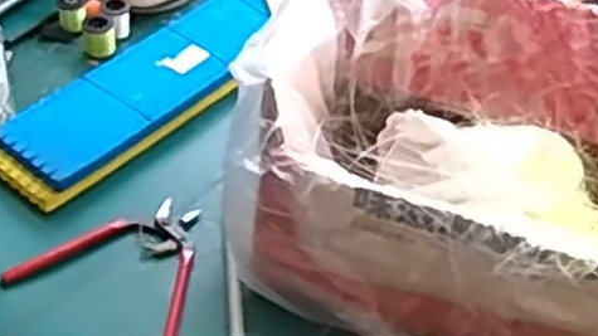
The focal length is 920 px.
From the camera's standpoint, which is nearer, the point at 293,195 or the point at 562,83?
the point at 293,195

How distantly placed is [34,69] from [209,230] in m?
0.240

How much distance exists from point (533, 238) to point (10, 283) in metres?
0.333

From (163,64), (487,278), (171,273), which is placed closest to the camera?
(487,278)

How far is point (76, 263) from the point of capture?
0.625m

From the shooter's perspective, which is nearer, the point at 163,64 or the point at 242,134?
the point at 242,134

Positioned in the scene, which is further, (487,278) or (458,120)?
(458,120)

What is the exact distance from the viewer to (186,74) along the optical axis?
2.444 ft

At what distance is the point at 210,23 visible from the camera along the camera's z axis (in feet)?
2.637

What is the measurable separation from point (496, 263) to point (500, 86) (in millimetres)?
148

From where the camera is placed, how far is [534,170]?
0.613 meters

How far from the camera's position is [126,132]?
2.282 feet

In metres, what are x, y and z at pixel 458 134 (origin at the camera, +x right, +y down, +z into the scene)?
(0.102, -0.022, 0.609)

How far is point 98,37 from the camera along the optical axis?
78.2cm

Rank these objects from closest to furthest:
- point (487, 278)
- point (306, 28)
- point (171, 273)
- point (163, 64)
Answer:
1. point (487, 278)
2. point (306, 28)
3. point (171, 273)
4. point (163, 64)

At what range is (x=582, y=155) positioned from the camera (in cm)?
60.9

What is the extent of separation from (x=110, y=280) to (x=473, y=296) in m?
0.249

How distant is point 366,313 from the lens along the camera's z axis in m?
0.560

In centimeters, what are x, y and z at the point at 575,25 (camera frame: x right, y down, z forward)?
(17.2, -8.9, 60.2)

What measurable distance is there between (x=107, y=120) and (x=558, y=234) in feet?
1.142

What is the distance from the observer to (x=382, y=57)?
62.5 cm

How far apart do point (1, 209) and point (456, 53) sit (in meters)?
0.340

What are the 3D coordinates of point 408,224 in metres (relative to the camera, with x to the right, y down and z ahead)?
(0.062, 0.032, 0.534)
